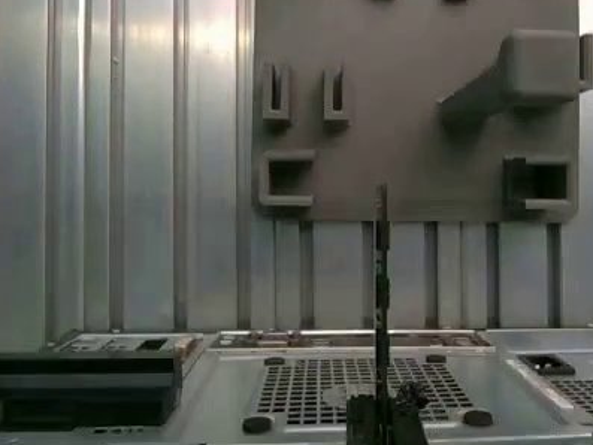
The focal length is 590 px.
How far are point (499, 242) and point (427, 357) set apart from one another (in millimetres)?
107

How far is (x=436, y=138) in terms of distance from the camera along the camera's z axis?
0.363 meters

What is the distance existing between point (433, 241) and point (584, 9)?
0.590 feet

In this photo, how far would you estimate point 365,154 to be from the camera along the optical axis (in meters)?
0.366

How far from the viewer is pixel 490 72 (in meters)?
0.250

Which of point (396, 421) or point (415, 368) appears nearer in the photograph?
point (396, 421)

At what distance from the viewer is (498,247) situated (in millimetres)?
372

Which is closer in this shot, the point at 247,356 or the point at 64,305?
the point at 247,356

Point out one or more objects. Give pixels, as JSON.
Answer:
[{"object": "thin near-black memory stick", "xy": [380, 265]}]

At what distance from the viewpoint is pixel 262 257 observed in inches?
14.86

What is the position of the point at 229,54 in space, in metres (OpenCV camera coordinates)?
(-0.042, -0.106, 0.372)

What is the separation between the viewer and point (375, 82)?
1.190ft

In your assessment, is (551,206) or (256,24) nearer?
(551,206)

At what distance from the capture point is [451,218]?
14.40 inches

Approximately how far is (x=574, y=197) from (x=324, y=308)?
0.536ft

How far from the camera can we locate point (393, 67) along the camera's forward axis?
36.2 cm

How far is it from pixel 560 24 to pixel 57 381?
340mm

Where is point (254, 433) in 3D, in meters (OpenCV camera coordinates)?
(-0.014, 0.075, 0.218)
